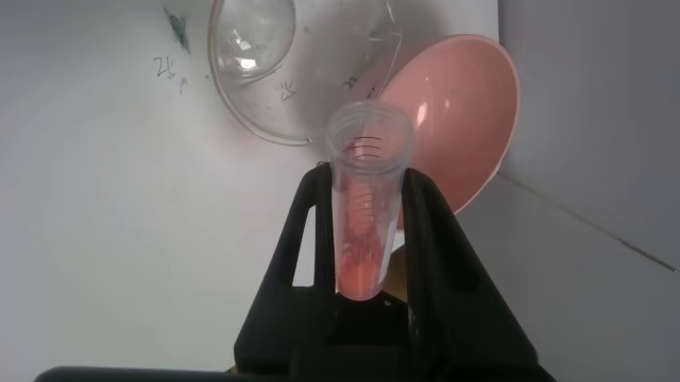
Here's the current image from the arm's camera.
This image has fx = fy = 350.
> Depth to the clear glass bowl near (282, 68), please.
23.9 cm.
